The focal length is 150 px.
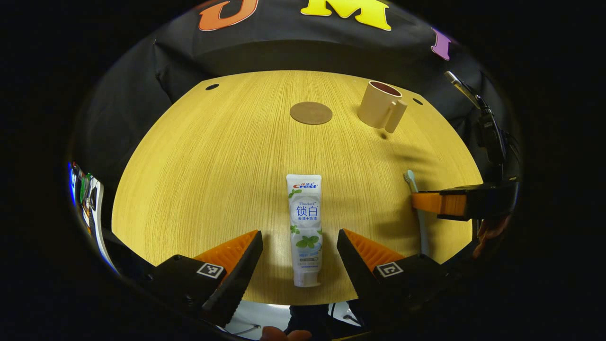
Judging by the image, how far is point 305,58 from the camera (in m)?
0.416

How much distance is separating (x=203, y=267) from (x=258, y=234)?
0.075 m

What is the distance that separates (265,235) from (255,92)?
38.1cm

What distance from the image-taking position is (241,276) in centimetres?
7.5

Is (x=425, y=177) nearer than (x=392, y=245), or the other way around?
(x=392, y=245)

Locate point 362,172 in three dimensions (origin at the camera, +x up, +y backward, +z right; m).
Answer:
(0.002, -0.214, 0.089)

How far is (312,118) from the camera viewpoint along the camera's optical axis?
0.893 feet

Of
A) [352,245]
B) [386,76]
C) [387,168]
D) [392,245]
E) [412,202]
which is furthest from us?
[386,76]

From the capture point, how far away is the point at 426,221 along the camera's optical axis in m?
0.158

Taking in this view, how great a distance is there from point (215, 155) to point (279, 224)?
16.2cm

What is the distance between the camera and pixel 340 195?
0.193 meters

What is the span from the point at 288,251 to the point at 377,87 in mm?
356

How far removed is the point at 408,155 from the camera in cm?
23.9

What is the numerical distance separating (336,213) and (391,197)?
0.297ft

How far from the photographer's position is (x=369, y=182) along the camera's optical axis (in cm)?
20.5

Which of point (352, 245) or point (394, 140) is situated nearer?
point (352, 245)

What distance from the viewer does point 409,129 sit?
0.287 meters

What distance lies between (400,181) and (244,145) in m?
0.261

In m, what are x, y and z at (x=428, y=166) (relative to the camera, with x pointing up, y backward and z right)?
(0.017, -0.226, 0.251)

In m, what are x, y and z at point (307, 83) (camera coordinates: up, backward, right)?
(0.303, -0.374, 0.013)

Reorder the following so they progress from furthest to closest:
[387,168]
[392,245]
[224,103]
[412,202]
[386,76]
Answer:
[386,76], [224,103], [387,168], [412,202], [392,245]

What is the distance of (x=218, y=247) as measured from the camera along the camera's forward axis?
99 mm

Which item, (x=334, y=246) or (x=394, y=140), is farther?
(x=394, y=140)
